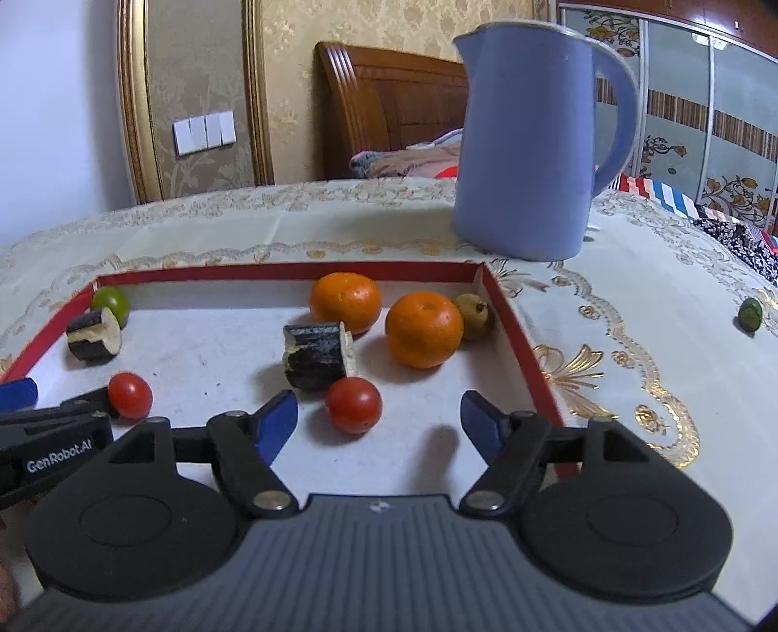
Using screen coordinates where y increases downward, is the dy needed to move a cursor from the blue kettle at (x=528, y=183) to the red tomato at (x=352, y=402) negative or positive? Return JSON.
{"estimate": "positive"}
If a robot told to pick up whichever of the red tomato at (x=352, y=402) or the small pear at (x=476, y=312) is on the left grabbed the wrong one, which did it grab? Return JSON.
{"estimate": "the small pear"}
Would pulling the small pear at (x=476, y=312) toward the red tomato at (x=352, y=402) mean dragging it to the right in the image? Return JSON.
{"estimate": "no"}
